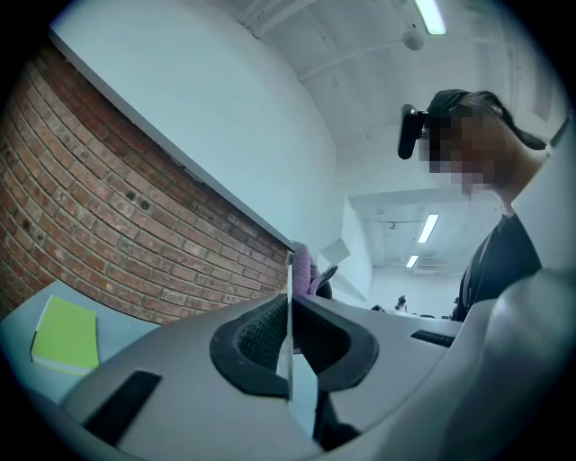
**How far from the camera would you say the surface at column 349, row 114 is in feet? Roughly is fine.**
5 ft, roughly.

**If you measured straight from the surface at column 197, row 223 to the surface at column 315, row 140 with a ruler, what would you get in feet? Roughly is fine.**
About 4 ft, straight-line.

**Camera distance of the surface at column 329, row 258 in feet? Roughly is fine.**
The camera is 4 ft from the surface at column 329, row 258.

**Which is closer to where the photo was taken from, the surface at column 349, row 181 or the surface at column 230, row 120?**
Looks like the surface at column 230, row 120.

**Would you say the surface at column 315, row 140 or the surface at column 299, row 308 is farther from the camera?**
The surface at column 315, row 140, it's more distant.

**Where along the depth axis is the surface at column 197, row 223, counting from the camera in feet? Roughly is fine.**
Estimated at 2 ft.

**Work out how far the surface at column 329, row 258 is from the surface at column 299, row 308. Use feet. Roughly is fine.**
That's roughly 4 ft.

